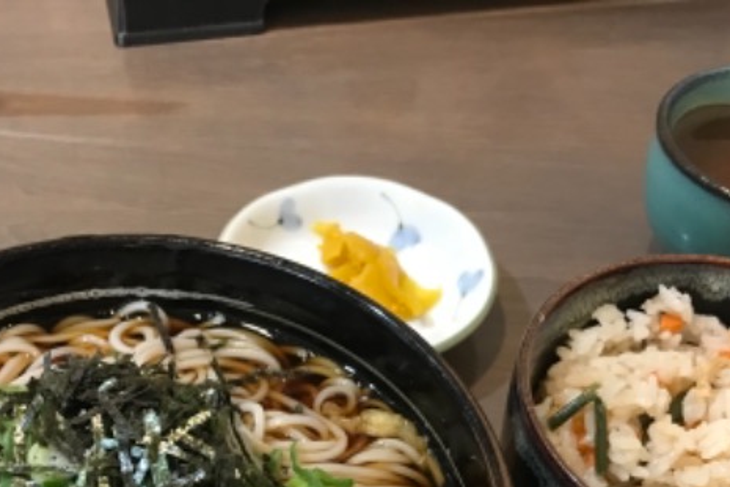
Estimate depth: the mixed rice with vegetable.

I'd say 408 millimeters.

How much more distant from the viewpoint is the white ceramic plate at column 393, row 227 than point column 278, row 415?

Something like 100 millimeters.

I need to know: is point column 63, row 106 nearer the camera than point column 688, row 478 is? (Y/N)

N

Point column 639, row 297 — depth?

441 millimeters or so.

